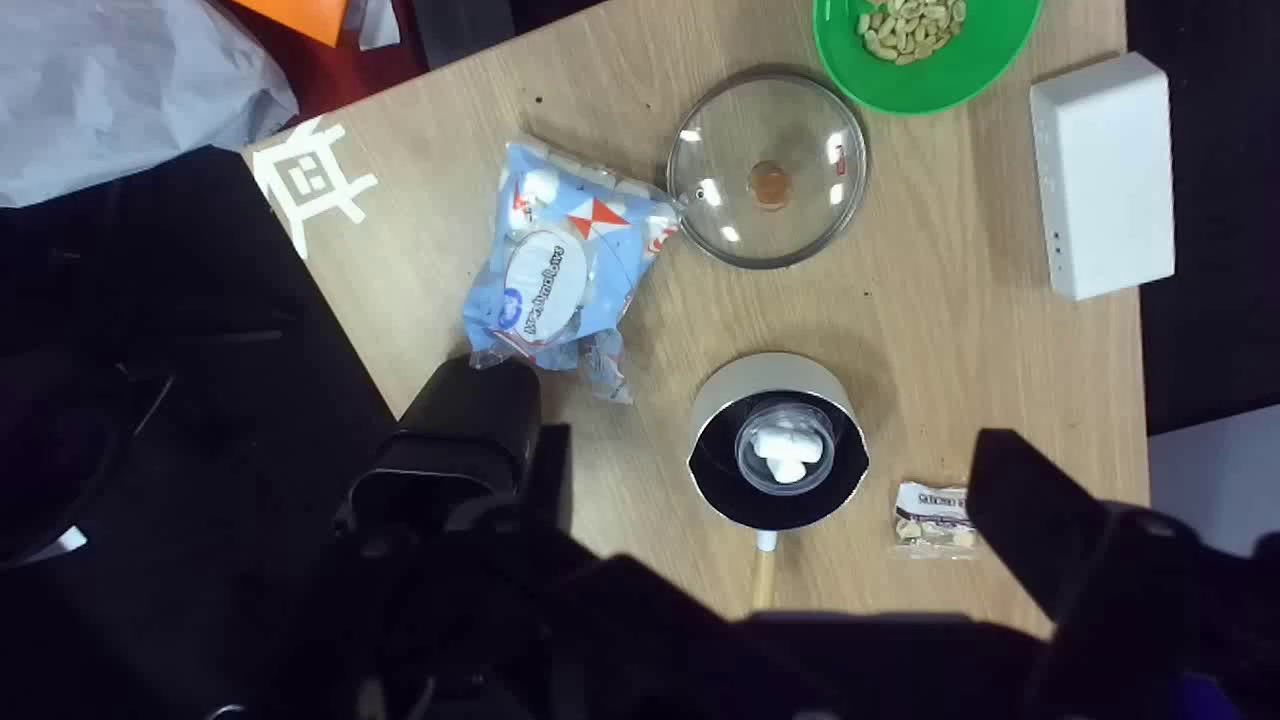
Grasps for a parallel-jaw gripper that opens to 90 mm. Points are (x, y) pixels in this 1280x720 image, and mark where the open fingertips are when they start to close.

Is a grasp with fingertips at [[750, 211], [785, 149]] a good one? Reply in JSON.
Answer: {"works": true}

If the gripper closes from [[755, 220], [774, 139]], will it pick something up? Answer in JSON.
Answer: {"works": true}

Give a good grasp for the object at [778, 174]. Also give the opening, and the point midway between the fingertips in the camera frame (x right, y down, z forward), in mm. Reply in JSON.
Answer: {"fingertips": [[740, 193], [796, 166]], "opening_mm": 51, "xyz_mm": [109, -155, 619]}

